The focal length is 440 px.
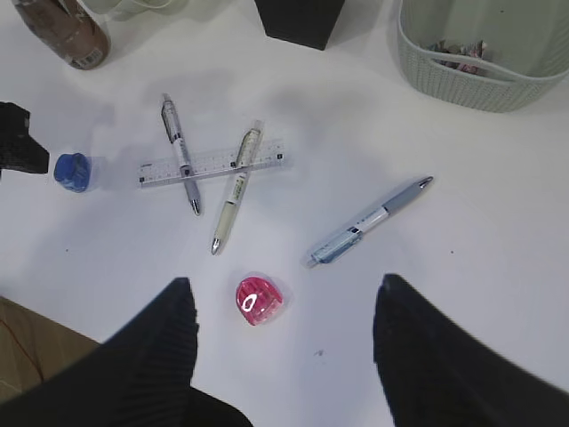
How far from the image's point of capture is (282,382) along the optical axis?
1.307 ft

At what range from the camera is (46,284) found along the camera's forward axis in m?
0.467

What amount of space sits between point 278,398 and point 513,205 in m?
0.278

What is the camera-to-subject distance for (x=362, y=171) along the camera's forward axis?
439mm

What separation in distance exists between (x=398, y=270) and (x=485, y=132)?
0.161 metres

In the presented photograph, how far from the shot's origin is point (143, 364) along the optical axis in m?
0.080

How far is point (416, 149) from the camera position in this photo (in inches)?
17.13

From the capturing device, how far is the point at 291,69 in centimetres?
48.5

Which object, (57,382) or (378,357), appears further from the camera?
(378,357)

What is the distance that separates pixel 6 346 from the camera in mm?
1273

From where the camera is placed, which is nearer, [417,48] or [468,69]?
[417,48]

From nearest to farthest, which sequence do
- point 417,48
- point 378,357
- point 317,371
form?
1. point 378,357
2. point 417,48
3. point 317,371

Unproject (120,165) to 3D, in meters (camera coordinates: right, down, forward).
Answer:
(-0.185, -0.035, 0.489)

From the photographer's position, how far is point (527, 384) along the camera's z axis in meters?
0.070

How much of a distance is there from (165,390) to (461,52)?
1.436 feet

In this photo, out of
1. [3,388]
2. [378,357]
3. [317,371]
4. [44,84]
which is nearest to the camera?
[378,357]

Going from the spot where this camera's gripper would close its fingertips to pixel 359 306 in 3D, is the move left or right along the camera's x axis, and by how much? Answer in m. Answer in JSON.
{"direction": "right", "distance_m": 0.069}

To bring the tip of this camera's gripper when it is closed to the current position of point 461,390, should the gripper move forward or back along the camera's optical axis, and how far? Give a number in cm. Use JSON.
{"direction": "back", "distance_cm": 5.3}

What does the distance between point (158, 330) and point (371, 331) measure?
1.111ft

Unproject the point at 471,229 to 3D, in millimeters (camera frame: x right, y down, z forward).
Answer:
(171, 30, 405)

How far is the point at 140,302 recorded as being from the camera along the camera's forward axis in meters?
0.442

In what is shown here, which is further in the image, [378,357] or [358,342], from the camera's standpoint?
[358,342]

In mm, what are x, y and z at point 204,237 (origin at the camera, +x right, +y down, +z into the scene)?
(-83, 42, 448)

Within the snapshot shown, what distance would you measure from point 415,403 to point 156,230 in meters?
0.404

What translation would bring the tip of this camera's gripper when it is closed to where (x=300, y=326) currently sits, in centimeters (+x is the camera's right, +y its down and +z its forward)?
(1.5, 9.6, 28.8)

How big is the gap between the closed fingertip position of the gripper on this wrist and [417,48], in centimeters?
30.4

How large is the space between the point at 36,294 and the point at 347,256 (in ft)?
1.080
